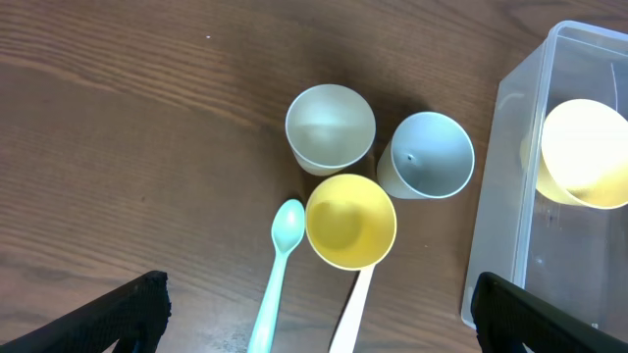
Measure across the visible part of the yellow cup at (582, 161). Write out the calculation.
True size ≈ 11.2 cm
Endpoints: (582, 99), (582, 205)
Size in pixels = 205 - 99 = 106 px
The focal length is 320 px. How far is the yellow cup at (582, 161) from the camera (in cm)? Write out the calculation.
Depth = focal length · true size / size in pixels = 320 · 11.2 / 106 = 33.8 cm
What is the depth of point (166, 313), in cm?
9.5
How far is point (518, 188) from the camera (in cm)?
28.2
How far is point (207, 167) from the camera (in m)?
0.339
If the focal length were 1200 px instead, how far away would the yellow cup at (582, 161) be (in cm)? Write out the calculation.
Depth = focal length · true size / size in pixels = 1200 · 11.2 / 106 = 126.8 cm
